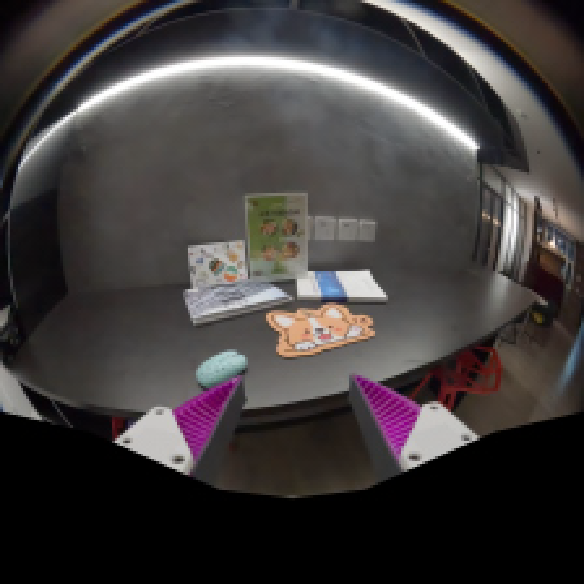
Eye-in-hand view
the depth at the pale green mouse at (222, 368), in meters?
0.364

how far away is the dark table at (105, 335) from the surface at (436, 314)
(in meters)
0.998

Need to know the nearer one: the surface at (238, 452) or the dark table at (105, 335).
dark table at (105, 335)

For this image, determine the depth of the surface at (387, 144). (in meters)
0.809

please estimate depth for the surface at (371, 363)
(in meters)
0.436

